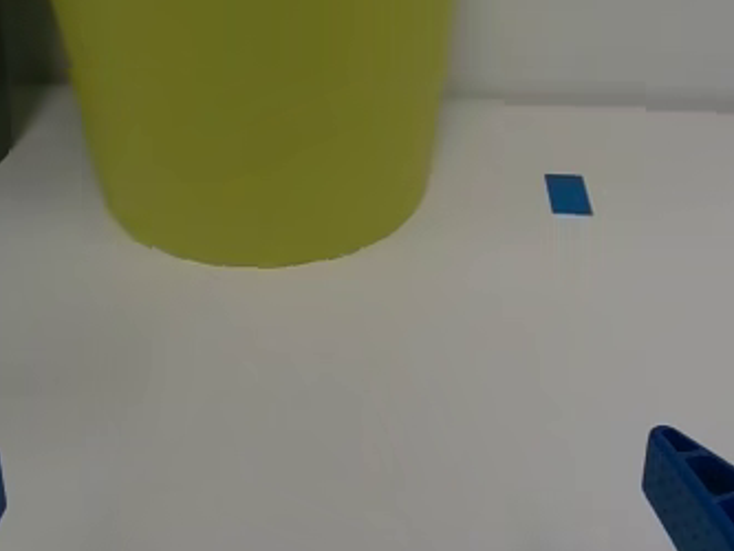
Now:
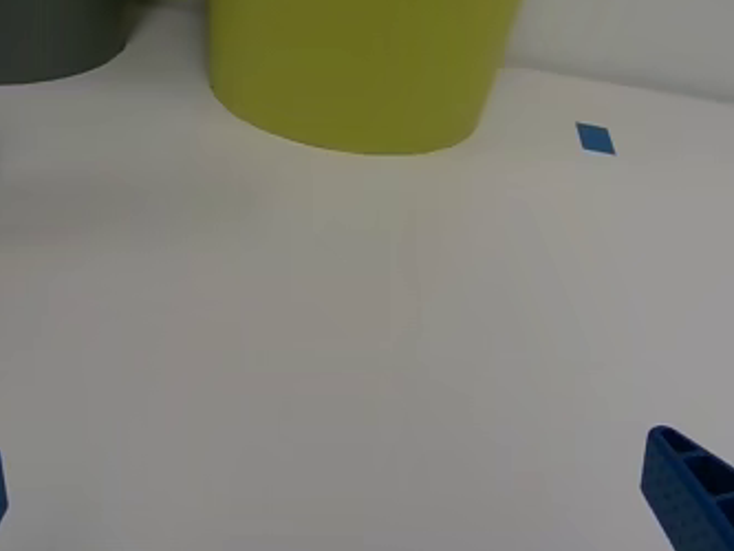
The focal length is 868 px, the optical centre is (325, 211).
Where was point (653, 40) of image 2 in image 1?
[628, 52]
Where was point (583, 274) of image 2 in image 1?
[552, 408]
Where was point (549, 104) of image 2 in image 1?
[512, 149]
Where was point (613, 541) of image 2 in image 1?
out of view
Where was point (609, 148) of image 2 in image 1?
[584, 206]
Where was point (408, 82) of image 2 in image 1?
[318, 176]
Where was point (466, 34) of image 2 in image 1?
[381, 108]
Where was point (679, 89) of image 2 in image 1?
[667, 102]
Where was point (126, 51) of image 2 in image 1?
[10, 156]
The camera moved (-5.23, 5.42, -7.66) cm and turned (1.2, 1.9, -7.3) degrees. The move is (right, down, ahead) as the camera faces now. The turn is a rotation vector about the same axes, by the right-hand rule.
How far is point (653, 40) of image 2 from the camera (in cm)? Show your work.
Same point in image 1: (628, 52)
Lens distortion: small
With the camera's turn undone = (628, 52) rotated by (-1.2, -1.9, 7.3) degrees = (612, 110)
Disparity in y = 110 - 40 = 70 px
Pixels from centre = 110 - 211 = -101 px
Depth = (focal length · move down - pixels from centre · move ahead) / disparity = (868 · 5.42 - (-101) · (-7.66)) / 70 = (4704.56 - 773.66) / 70 = 3930.9 / 70 = 56.2 cm
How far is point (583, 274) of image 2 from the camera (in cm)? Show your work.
Same point in image 1: (552, 408)
Lens distortion: small
With the camera's turn undone = (552, 408) rotated by (-1.2, -1.9, 7.3) degrees = (495, 451)
Disparity in y = 451 - 274 = 177 px
Pixels from centre = 451 - 211 = 240 px
Depth = (focal length · move down - pixels from centre · move ahead) / disparity = (868 · 5.42 - 240 · (-7.66)) / 177 = (4704.56 - (-1838.4)) / 177 = 6542.96 / 177 = 37.0 cm
